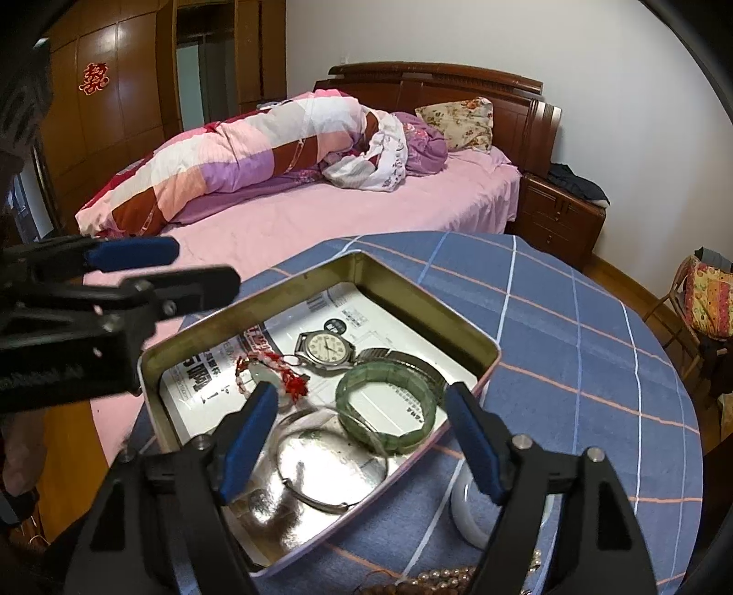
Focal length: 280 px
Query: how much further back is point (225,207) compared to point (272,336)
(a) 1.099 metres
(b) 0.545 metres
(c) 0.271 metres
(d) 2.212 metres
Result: b
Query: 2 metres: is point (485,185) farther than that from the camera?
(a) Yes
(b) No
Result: b
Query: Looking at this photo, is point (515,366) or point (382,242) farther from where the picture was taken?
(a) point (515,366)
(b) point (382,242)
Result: b
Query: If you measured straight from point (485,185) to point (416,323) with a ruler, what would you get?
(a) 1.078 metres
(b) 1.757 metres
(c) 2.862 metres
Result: a
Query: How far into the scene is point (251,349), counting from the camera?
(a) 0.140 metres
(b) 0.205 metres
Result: b
